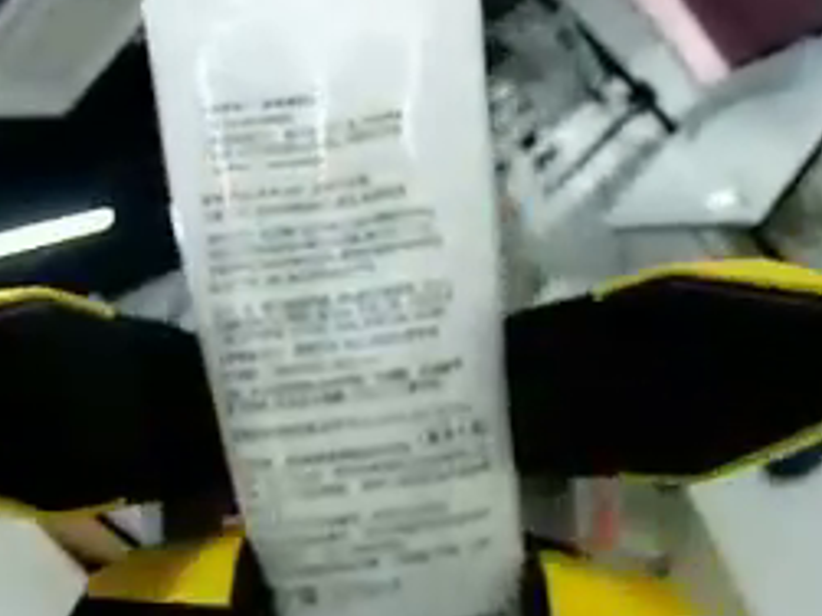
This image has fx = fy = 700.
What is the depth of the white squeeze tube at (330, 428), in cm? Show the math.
Actual span ≈ 4.0 cm
Edges: (225, 437), (506, 415)
Span in the image = √((506 - 225)² + (437 - 415)²) = 282 px
Depth = focal length × actual span / span in the image = 700 × 4.0 / 282 = 9.9 cm
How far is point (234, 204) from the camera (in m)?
0.093
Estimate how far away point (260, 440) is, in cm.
9.4
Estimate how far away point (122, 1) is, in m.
2.692
